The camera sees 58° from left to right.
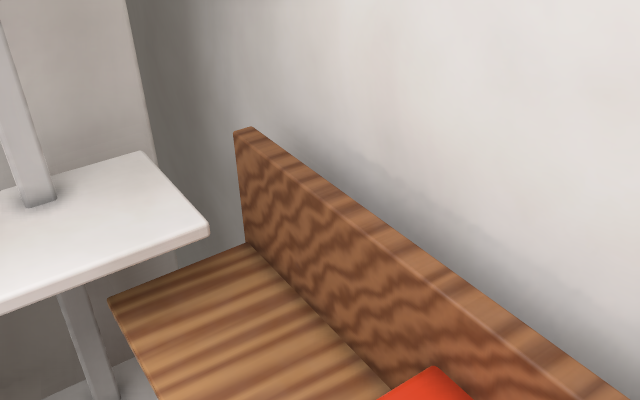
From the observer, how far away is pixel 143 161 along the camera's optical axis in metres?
1.045

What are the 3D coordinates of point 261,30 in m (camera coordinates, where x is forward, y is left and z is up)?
(1.063, 0.108, 0.313)

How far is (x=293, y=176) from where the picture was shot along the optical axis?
84.9 centimetres

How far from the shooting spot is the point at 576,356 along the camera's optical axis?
0.676m

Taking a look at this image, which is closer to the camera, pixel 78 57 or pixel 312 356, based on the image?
pixel 312 356

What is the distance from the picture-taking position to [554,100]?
0.588 metres

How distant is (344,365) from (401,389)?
0.191 m

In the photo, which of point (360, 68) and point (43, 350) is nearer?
point (360, 68)

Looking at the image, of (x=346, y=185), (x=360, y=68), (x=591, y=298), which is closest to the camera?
(x=591, y=298)

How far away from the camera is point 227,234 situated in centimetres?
161.8

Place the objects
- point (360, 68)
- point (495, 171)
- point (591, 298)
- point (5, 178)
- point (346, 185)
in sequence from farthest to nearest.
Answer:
point (5, 178), point (346, 185), point (360, 68), point (495, 171), point (591, 298)

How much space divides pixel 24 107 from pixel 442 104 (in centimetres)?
60.4

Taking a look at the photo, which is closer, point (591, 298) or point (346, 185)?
point (591, 298)

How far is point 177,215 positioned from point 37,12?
1.405 feet

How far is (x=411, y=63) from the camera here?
2.462 feet

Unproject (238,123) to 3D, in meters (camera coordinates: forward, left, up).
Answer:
(1.295, 0.183, 0.172)

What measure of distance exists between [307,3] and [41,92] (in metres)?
0.504

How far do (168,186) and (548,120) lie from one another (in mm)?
617

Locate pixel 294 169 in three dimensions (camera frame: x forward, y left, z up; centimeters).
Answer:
(86.6, 3.8, 4.6)

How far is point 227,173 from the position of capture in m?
1.459

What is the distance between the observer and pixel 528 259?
0.690m

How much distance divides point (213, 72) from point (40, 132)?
41.4cm

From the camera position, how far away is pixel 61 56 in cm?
101.8
